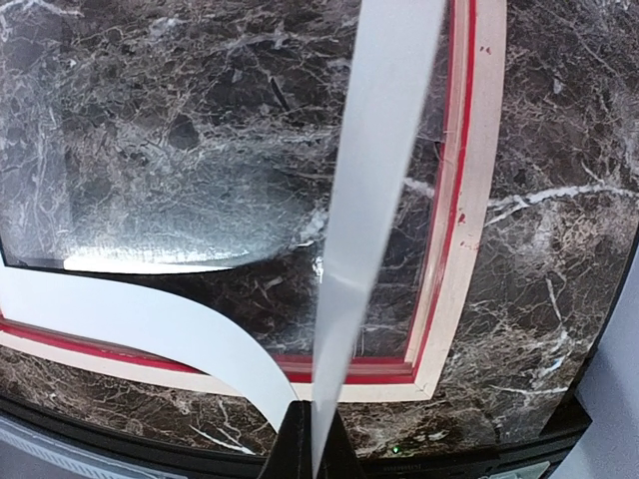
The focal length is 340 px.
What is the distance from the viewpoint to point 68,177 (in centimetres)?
15.6

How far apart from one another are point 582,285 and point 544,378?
0.08 m

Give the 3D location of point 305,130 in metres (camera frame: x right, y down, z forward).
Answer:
(-0.002, -0.049, 0.149)

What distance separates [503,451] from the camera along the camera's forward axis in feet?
0.81

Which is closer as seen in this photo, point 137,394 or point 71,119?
point 71,119

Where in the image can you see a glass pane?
(169,190)

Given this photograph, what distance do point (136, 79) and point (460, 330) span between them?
0.741 feet

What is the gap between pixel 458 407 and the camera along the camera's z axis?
0.22 metres

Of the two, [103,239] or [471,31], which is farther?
[103,239]

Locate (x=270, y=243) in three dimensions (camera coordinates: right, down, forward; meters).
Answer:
(-0.020, 0.002, 0.169)

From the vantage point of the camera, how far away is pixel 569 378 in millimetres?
212

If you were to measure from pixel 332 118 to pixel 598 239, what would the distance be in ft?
0.61

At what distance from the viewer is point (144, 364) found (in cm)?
18.1

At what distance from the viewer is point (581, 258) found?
6.77 inches

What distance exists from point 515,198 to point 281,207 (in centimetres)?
12.3

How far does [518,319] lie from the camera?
18.8cm

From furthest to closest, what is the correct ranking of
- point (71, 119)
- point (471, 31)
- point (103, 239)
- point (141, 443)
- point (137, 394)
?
point (141, 443), point (137, 394), point (103, 239), point (71, 119), point (471, 31)

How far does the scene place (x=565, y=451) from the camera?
0.26m
